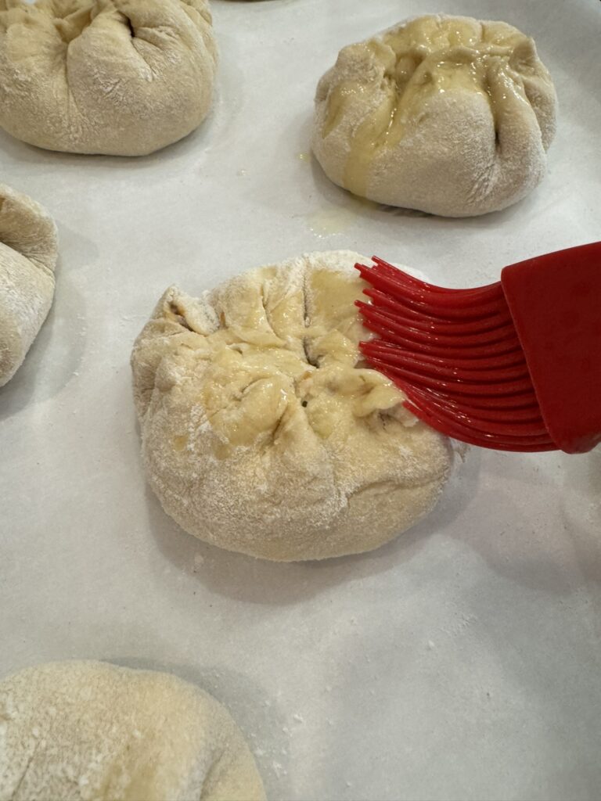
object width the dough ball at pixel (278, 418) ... 90 mm
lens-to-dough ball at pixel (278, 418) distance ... 242 mm
